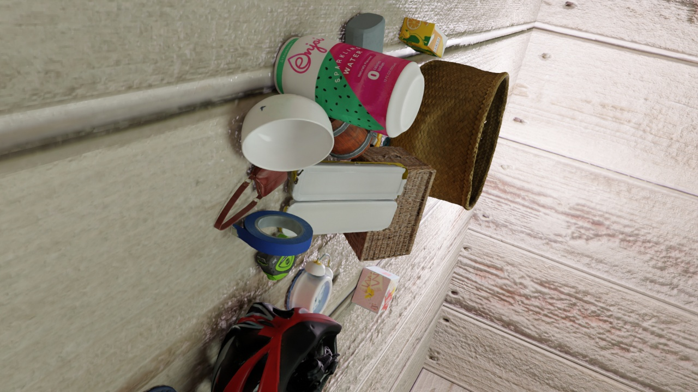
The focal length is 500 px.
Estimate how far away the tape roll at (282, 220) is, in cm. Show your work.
Endpoints: (233, 226), (312, 235)
True size ~ 10.4 cm
Apparent size = sqrt((312 - 233)**2 + (235 - 226)**2) = 80 px
Distance = focal length * true size / apparent size = 500 * 10.4 / 80 = 65.0 cm
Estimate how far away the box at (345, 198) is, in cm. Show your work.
Endpoints: (289, 191), (402, 191)
True size ~ 17.8 cm
Apparent size = 402 - 289 = 113 px
Distance = focal length * true size / apparent size = 500 * 17.8 / 113 = 78.8 cm
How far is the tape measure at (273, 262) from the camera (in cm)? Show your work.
Endpoints: (289, 237), (261, 269)
True size ~ 6.2 cm
Apparent size = sqrt((289 - 261)**2 + (269 - 237)**2) = 43 px
Distance = focal length * true size / apparent size = 500 * 6.2 / 43 = 72.1 cm
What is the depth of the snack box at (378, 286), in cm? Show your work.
Endpoints: (383, 269), (367, 309)
True size ~ 11.0 cm
Apparent size = sqrt((383 - 367)**2 + (309 - 269)**2) = 43 px
Distance = focal length * true size / apparent size = 500 * 11.0 / 43 = 127.9 cm
